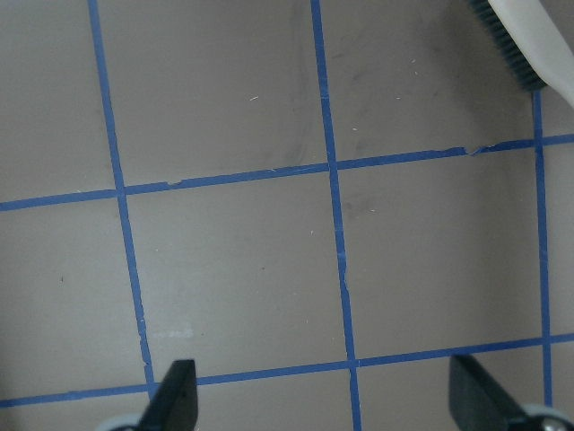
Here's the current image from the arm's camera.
distance camera to the surface at (x=285, y=293):
492 mm
Distance (the surface at (x=465, y=417), the surface at (x=285, y=293)):
366 mm
camera range to the surface at (x=452, y=70):
464 mm
the surface at (x=465, y=56) to the surface at (x=201, y=149) dist:
313 mm
depth gap the surface at (x=201, y=149) vs the surface at (x=465, y=417):
340 mm
the surface at (x=386, y=333) camera distance:
499 mm
